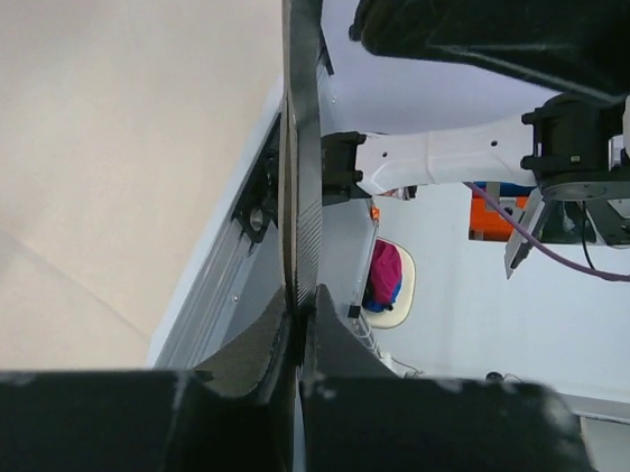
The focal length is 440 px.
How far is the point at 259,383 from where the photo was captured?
2.65 inches

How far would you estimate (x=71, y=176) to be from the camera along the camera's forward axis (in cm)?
33.0

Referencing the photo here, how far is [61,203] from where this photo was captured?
323 mm

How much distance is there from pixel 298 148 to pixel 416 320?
253.3cm

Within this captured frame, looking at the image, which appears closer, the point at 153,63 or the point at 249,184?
the point at 153,63

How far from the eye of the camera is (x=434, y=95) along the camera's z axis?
79.3 cm

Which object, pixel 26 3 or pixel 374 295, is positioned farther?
pixel 374 295

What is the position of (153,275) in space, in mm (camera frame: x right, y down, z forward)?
(-151, 37, 413)

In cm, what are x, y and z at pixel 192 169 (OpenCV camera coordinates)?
(-12.7, -6.8, 46.0)

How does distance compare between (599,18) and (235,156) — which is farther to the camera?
(235,156)

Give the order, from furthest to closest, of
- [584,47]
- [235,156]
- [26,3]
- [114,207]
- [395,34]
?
1. [235,156]
2. [114,207]
3. [26,3]
4. [584,47]
5. [395,34]

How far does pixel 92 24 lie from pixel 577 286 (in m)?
2.634

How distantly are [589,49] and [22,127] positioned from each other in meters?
0.324

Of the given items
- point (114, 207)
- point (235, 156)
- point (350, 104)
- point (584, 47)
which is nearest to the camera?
point (584, 47)

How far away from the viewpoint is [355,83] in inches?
32.39

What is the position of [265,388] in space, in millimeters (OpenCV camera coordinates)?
(-7, 23, 66)

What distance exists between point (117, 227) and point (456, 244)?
2484 mm

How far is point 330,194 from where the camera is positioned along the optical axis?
56.7 centimetres

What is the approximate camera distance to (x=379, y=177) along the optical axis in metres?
0.525

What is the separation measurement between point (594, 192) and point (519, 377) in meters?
2.191

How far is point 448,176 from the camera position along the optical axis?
48.6 centimetres

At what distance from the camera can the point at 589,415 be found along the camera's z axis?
2.171 m

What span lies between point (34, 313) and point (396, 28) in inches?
12.59
